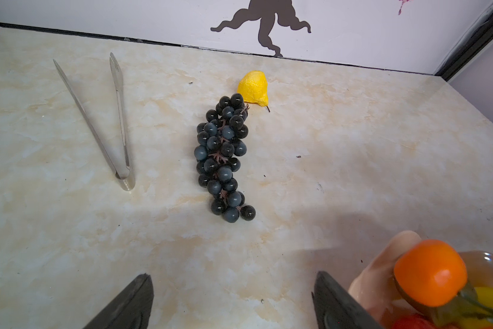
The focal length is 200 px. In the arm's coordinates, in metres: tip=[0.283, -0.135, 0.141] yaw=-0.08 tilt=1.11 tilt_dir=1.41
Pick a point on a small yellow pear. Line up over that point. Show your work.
Small yellow pear: pixel (252, 87)
Where the gripper would land: (209, 310)
Offset right in the picture ≈ 0.054 m
Offset up in the picture ≈ 0.299 m
Picture right, in the arm's axes = (cos(yaw), sin(yaw)) = (cos(-0.08), sin(-0.08)) = (0.997, -0.080)
Picture up, in the arm's axes = (-sin(yaw), cos(yaw)) = (0.080, 0.997)
Move = offset right × picture right + offset up × picture up = 0.054 × (0.997, -0.080) + 0.299 × (0.080, 0.997) = (0.078, 0.294) m
Target = tip + move = (0.283, -0.135) + (0.078, 0.294) = (0.361, 0.159) m
Distance to move = √(0.078² + 0.294²) = 0.304 m
Lined up to begin with (within 0.02 m)? 0.304 ≥ 0.02, so no
